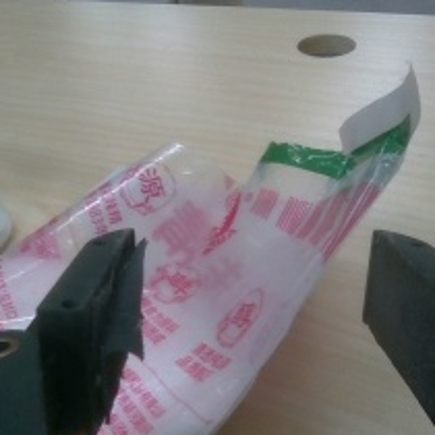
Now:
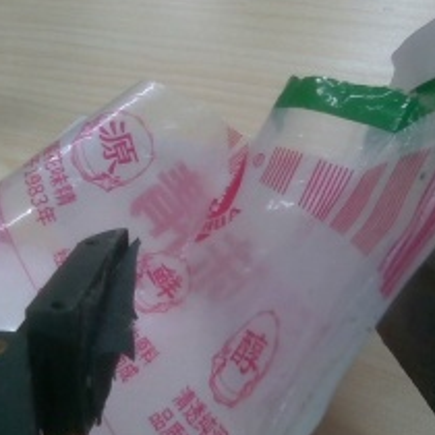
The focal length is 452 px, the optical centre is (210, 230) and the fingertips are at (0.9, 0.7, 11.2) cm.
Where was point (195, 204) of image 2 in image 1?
[200, 231]
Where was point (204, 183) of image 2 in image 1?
[206, 216]
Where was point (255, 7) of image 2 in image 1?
[242, 87]
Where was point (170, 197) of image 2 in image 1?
[182, 227]
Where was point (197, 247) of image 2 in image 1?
[203, 259]
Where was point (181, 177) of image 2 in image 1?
[189, 212]
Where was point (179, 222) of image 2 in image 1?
[188, 245]
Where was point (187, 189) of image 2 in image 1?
[193, 221]
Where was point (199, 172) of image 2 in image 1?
[203, 209]
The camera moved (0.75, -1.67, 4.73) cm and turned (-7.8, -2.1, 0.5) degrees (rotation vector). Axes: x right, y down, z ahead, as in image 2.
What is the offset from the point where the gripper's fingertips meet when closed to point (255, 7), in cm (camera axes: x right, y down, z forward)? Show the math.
Match in image 1: (242, 87)
Lens distortion: small
With the camera's turn undone = (242, 87) rotated by (7.8, 2.1, -0.5) degrees = (259, 15)
Shift in y = 15 - 7 = 8 px, too small to triangulate
Depth by eye: about 28.7 cm
Right of the camera = (x - centre x) * depth / focal length = (255 - 210) * 28.7 / 452 = 2.9 cm
Down from the camera = (y - centre y) * depth / focal length = (7 - 230) * 28.7 / 452 = -14.2 cm
Offset = (right, down, depth) - fingertips = (2.9, -14.2, 28.7) - (0.9, 0.7, 11.2) = (2.0, -14.9, 17.5) cm
Would the fingertips close on that exact spot? no
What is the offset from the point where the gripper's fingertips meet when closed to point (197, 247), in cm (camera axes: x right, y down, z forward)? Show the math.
Match in image 1: (203, 259)
Lens distortion: small
With the camera's turn undone = (203, 259) rotated by (7.8, 2.1, -0.5) degrees = (220, 197)
Shift in y = 197 - 247 = -50 px
Pixels from centre = 197 - 230 = -33 px
Depth = (focal length * move down - pixels from centre * move ahead) / shift = (452 * (-1.67) - (-33) * 4.73) / (-50) = (-754.84 - (-156.09)) / (-50) = -598.75 / (-50) = 12.0 cm
Right of the camera = (x - centre x) * depth / focal length = (197 - 210) * 12.0 / 452 = -0.3 cm
Down from the camera = (y - centre y) * depth / focal length = (247 - 230) * 12.0 / 452 = 0.5 cm
Offset = (right, down, depth) - fingertips = (-0.3, 0.5, 12.0) - (0.9, 0.7, 11.2) = (-1.2, -0.2, 0.8) cm
Would the fingertips close on that exact spot? maybe
